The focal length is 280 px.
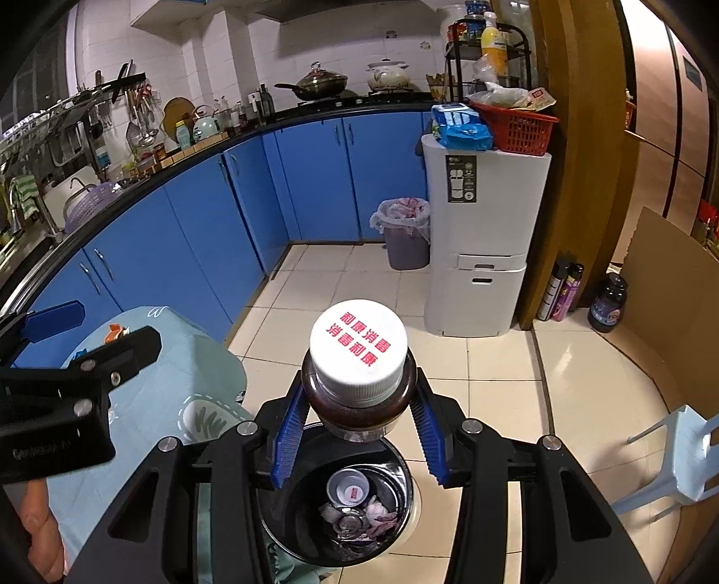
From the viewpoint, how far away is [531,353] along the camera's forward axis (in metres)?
0.91

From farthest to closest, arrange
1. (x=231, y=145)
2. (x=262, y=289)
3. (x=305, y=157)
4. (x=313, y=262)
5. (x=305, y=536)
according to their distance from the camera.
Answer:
(x=313, y=262)
(x=262, y=289)
(x=305, y=157)
(x=231, y=145)
(x=305, y=536)

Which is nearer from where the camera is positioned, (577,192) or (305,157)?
(577,192)

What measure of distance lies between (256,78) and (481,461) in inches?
85.28

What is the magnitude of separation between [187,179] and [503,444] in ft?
3.71

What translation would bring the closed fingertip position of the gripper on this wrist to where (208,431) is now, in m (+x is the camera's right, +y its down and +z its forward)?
(-0.183, 0.116, 0.143)

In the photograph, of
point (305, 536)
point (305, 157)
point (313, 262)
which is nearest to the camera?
point (305, 536)

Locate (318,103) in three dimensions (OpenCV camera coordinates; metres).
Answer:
(-0.232, -1.153, 1.256)

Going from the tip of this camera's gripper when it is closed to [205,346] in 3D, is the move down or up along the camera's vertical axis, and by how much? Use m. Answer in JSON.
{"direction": "down", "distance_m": 0.026}

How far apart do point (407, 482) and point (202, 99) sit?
205.6 centimetres

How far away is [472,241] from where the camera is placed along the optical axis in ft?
2.46

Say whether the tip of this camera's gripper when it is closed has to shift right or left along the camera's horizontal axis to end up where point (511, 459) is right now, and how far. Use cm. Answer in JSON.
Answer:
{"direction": "right", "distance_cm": 4.2}

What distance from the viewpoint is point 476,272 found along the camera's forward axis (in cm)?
82.1

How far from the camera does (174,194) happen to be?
2.503 ft

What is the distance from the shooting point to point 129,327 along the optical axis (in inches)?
15.62

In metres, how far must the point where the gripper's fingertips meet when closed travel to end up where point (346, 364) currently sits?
0.06

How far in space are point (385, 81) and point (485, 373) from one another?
1.44 meters

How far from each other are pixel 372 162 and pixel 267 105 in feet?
3.12

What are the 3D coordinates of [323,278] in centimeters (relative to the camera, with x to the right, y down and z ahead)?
(-18.5, -13.9, 141.8)

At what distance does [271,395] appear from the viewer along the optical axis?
0.94m

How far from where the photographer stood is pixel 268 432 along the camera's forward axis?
2.92 inches

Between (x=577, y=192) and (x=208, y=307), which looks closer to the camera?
(x=577, y=192)

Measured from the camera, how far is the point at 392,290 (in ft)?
4.19

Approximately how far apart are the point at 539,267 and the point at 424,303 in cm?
52.7

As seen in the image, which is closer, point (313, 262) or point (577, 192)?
point (577, 192)

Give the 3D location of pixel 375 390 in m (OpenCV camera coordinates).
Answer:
(0.005, 0.024, 0.076)

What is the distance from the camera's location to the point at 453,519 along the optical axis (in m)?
0.56
